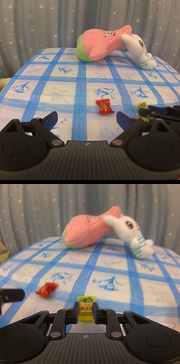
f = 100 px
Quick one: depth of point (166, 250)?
17.3 inches
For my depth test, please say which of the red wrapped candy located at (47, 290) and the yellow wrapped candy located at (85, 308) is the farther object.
the red wrapped candy
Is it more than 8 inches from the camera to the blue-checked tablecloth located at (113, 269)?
yep
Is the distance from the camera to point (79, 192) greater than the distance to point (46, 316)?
yep
